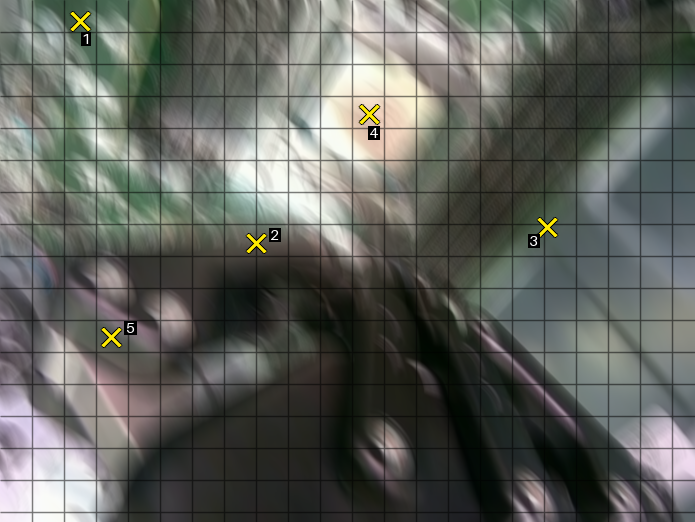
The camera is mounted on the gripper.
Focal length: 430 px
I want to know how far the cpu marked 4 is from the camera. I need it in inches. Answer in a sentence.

The cpu marked 4 has a depth from the camera of 6.6 in.

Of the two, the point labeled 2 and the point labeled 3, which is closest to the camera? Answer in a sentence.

Of the point labeled 2 and the point labeled 3, the shallower in depth is the point labeled 2.

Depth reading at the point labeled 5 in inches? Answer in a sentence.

The estimated depth of the point labeled 5 from the camera is 2.6 in.

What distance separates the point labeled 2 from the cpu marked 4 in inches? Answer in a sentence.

The estimated distance from the cpu marked 4 to the point labeled 2 is 3.5 in.

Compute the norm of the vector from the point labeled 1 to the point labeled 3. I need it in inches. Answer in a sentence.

A string stretched from the point labeled 1 to the point labeled 3 would measure 8.2 in.

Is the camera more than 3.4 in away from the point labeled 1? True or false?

true

